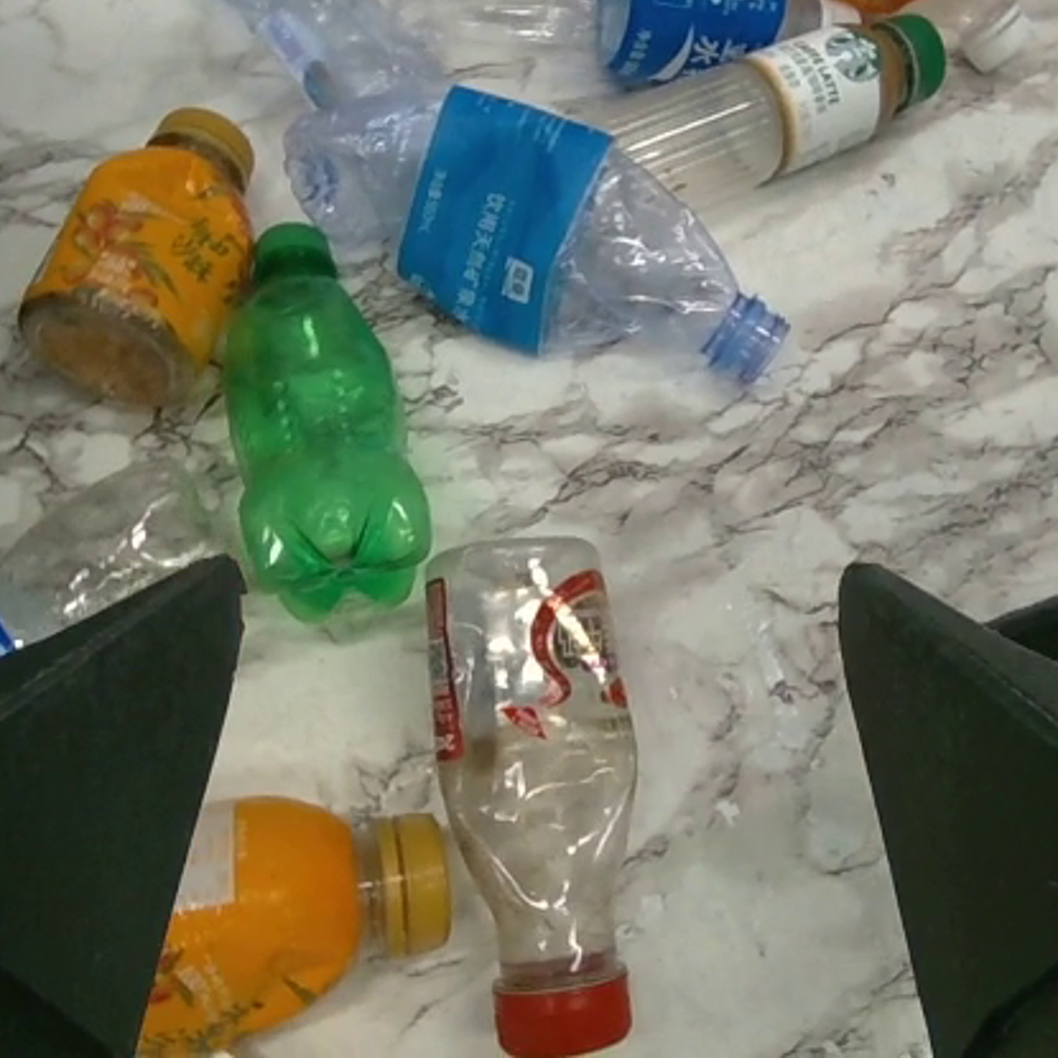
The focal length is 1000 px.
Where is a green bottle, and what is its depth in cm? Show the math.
Position in the image: (335, 508)
Opposite edges: (234, 435), (399, 403)
Size in the image = sqrt((399 - 234)^2 + (435 - 403)^2) = 168 px
Actual size ≈ 5.5 cm
Distance from the camera = focal length * actual size / size in the image = 1000 * 5.5 / 168 = 32.7 cm
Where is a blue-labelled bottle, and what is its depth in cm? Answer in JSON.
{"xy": [664, 1], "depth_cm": 41.5}
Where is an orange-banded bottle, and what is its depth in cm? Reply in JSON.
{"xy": [297, 891], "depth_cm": 27.0}
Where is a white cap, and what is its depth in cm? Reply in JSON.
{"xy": [992, 39], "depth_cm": 47.0}
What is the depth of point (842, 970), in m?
0.321
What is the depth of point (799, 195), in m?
0.450
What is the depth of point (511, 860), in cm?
29.1
